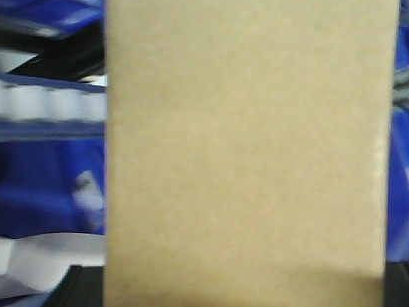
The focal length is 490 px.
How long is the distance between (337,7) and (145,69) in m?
0.039

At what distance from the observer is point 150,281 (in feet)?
0.317

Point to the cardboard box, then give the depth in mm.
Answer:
(246, 138), 96 mm

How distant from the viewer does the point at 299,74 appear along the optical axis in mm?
94

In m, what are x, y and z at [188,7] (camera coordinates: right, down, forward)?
(-0.003, -0.028, 0.097)

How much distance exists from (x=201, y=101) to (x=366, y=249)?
43mm

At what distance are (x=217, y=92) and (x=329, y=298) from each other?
45 mm

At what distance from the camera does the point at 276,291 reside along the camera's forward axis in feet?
0.310

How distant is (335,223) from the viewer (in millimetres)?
93

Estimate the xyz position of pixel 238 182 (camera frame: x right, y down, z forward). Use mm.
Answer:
(7, 6, 96)

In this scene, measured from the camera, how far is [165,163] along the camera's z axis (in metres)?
0.098

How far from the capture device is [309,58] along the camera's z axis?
0.094 m

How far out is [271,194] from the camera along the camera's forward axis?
0.095 metres

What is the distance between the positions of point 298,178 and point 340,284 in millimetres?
22

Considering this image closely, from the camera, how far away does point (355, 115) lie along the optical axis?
9.3 cm
